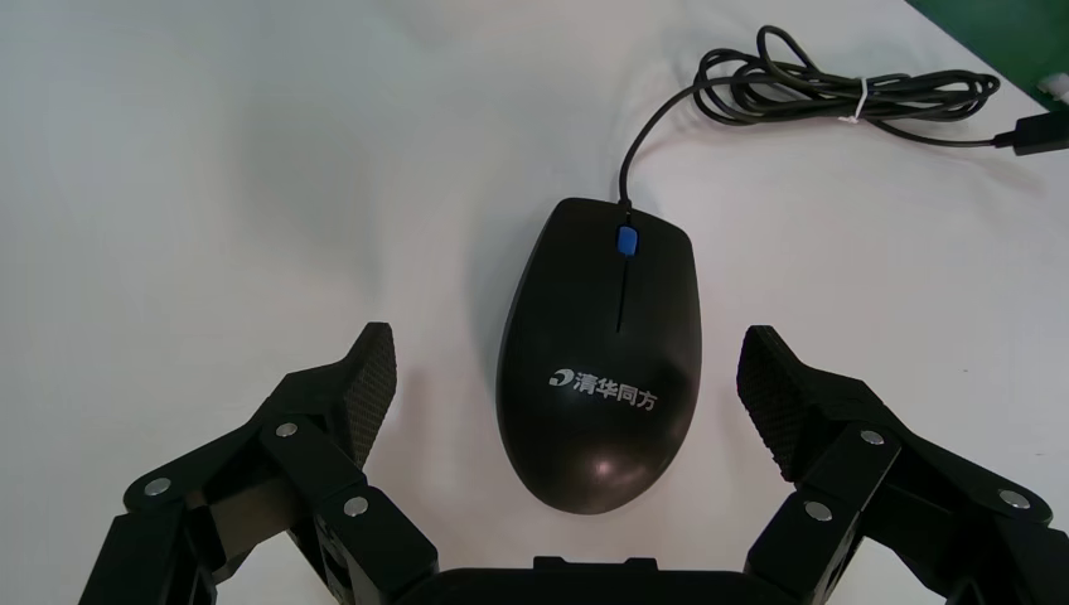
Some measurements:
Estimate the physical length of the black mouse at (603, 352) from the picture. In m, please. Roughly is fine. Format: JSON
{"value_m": 0.11}
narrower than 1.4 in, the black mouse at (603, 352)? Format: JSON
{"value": false}
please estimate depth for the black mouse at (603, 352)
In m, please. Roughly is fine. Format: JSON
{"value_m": 0.16}
